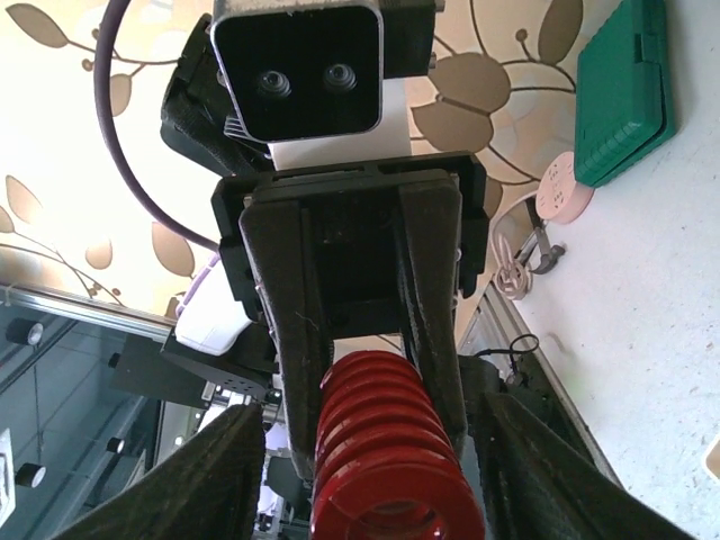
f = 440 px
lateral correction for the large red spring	right: 0.5cm
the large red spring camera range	7.2cm
